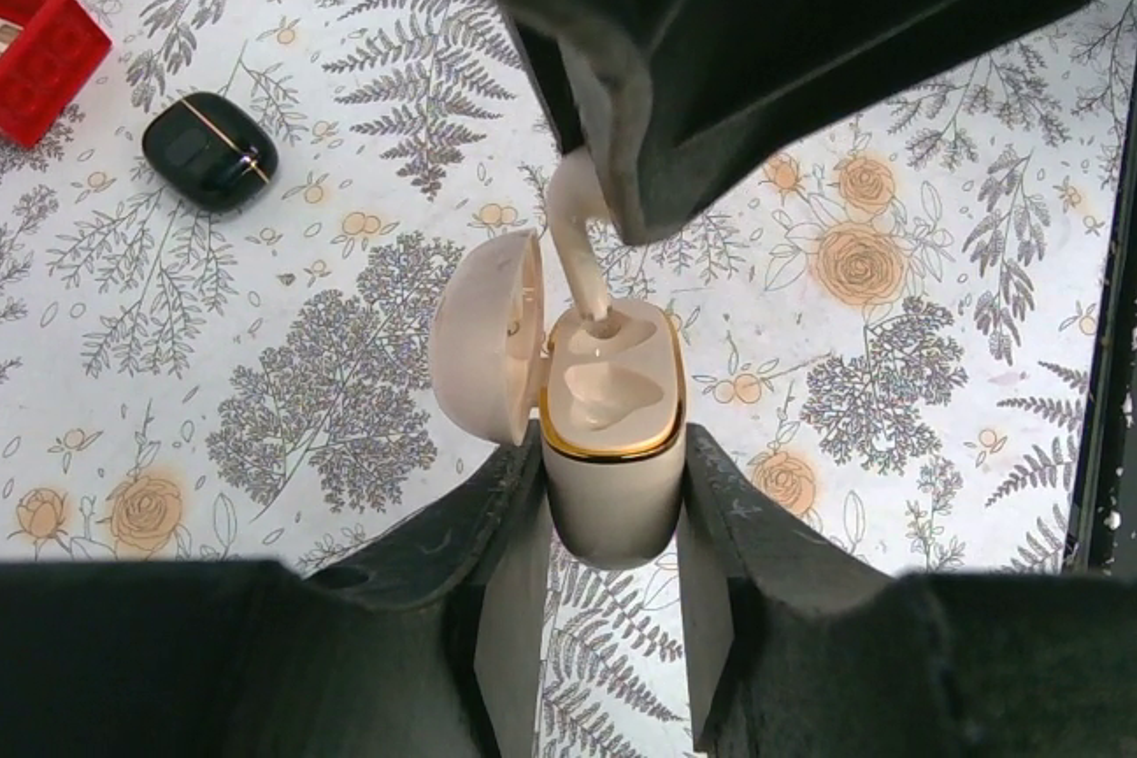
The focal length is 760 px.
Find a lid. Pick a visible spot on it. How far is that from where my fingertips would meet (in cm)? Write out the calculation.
Where the fingertips would meet: pixel (613, 440), depth ≈ 14.9 cm
Lid: pixel (488, 314), depth ≈ 11.1 cm
Ahead = object depth - fingertip depth = 11.1 - 14.9 = -3.8 cm
Right of the fingertips ≈ -1.8 cm
Down from the fingertips ≈ -2.3 cm
Total distance = √(ahead² + right² + down²) = √((-3.8)² + (-1.8)² + (-2.3)²) = 4.8 cm
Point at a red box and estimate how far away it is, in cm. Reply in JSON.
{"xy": [9, 95], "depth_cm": 31.7}
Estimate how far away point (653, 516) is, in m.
0.113
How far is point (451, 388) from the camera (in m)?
0.110
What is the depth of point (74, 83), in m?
0.341
